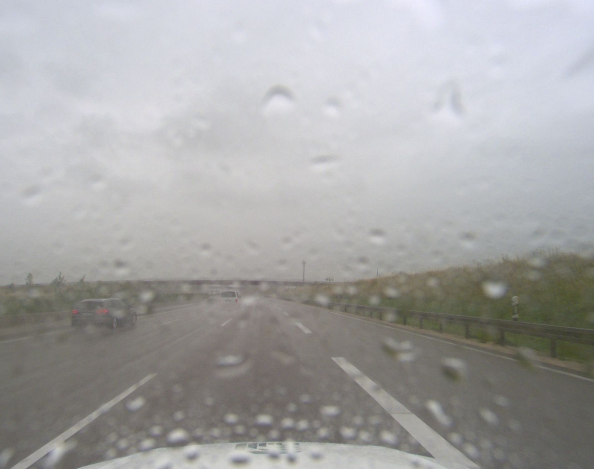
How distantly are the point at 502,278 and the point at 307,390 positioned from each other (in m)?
19.6

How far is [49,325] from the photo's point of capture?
14.4 metres

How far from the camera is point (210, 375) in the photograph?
7.26 meters

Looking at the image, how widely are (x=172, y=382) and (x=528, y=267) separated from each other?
2042cm

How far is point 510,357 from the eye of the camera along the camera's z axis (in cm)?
930

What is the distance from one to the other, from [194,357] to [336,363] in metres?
3.36

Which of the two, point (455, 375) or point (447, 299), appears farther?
point (447, 299)

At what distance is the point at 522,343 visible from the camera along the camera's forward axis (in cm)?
1251

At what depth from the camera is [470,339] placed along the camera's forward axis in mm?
13188

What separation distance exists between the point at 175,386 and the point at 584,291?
1561cm

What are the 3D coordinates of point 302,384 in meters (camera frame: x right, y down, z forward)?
(0.07, 2.48, 6.39)

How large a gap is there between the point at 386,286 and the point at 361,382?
34.6 m

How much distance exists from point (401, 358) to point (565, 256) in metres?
15.0

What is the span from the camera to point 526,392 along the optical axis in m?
5.89

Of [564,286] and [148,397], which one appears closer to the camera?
[148,397]

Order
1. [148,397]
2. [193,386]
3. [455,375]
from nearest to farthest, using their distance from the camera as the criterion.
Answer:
[148,397]
[193,386]
[455,375]

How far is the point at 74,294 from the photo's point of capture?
71.4 feet

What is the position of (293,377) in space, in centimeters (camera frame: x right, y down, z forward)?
(-9, 257, 696)

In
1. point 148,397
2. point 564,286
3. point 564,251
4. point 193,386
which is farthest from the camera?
point 564,251

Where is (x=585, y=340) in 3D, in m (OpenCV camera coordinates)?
(5.79, 2.16, 8.37)

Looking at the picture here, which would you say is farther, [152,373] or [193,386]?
[152,373]

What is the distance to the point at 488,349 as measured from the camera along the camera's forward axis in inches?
410

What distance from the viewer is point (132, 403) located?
5.17 m
